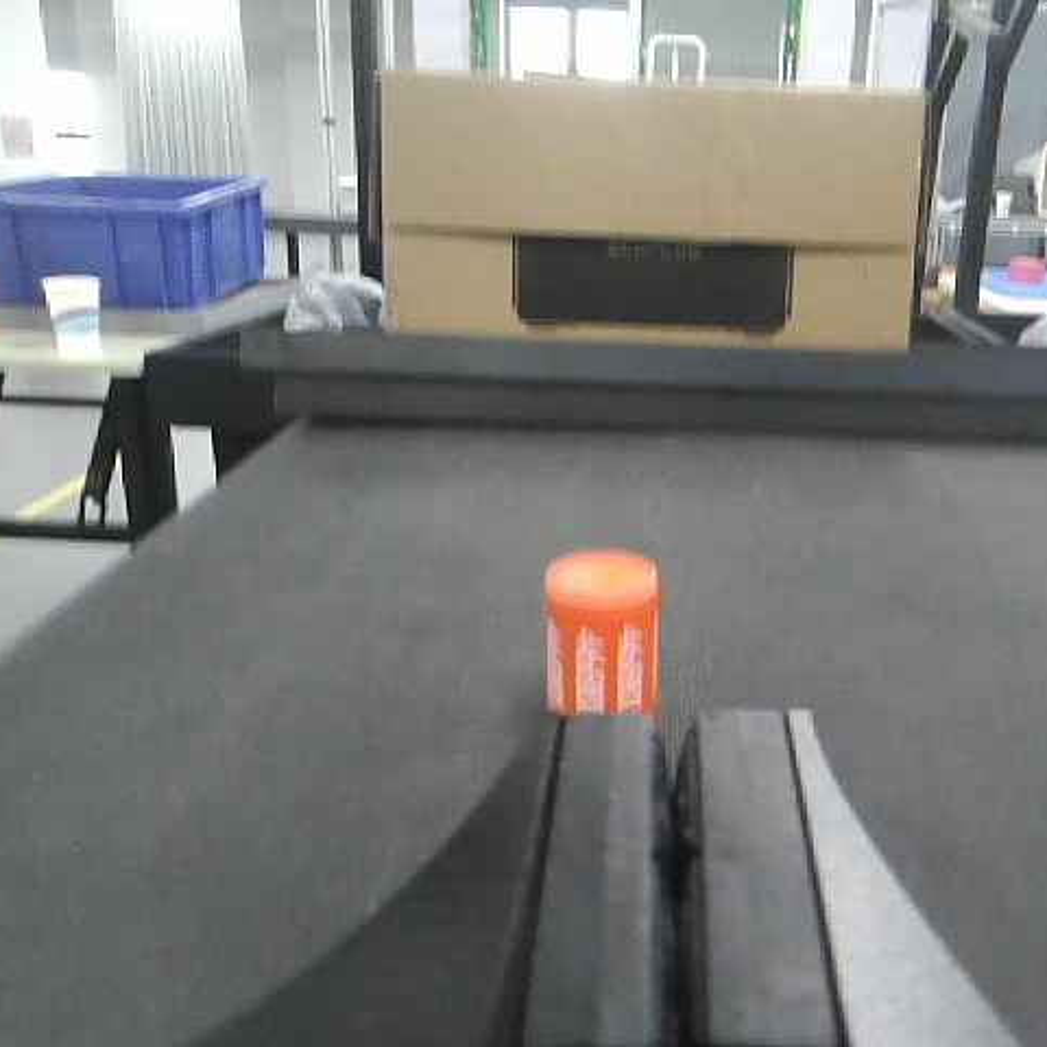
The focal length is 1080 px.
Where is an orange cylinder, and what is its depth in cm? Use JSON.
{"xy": [603, 629], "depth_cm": 41.9}
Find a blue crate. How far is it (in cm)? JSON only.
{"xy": [123, 238], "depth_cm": 134.2}
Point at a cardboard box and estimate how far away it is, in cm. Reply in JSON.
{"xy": [653, 212], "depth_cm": 89.1}
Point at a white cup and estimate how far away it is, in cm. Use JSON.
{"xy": [68, 306], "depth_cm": 127.7}
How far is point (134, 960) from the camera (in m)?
0.332
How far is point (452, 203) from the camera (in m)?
0.885
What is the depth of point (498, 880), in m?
0.083
